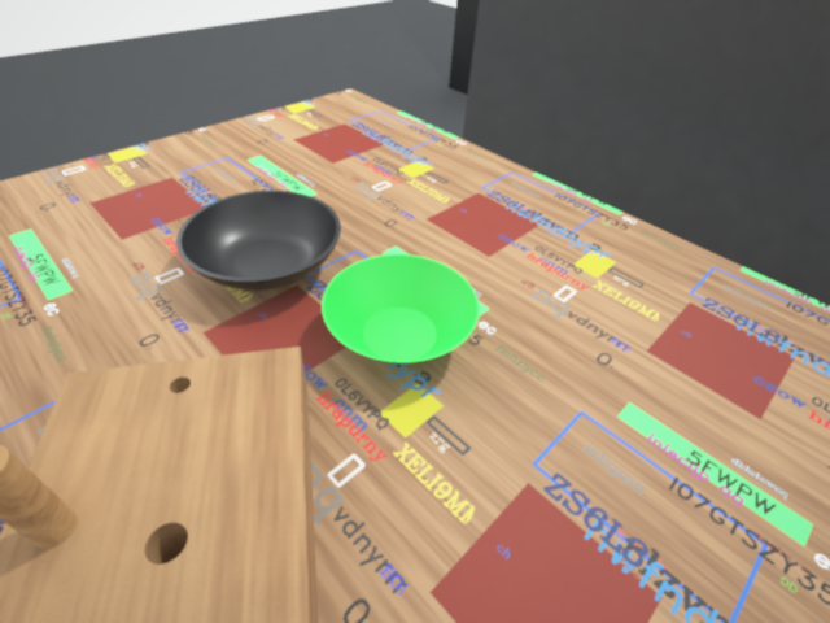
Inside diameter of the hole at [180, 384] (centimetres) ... 1
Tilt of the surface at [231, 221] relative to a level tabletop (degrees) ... 50
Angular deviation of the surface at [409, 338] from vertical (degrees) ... 90
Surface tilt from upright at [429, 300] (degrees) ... 41
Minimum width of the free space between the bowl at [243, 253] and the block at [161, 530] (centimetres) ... 6
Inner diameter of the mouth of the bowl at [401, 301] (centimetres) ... 9
